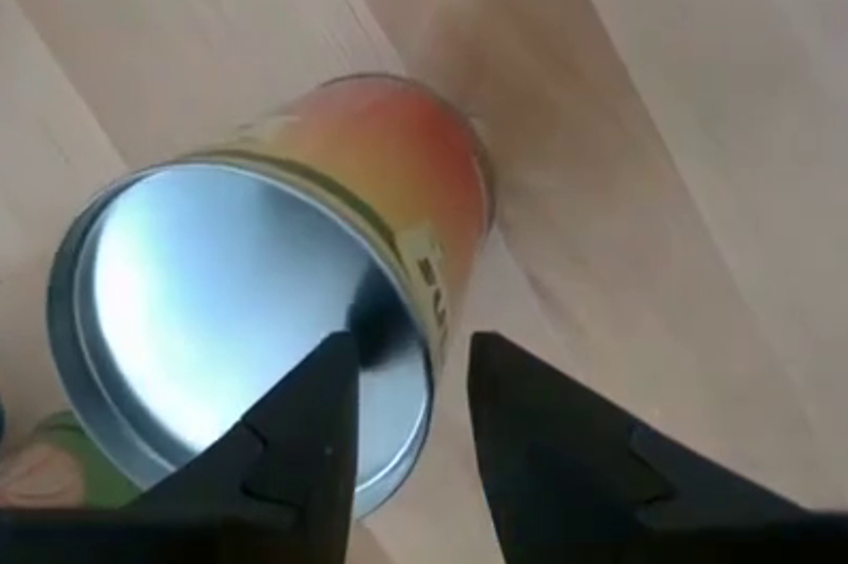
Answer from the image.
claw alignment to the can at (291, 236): left 0.021 m and up 0.018 m
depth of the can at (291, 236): 0.110 m
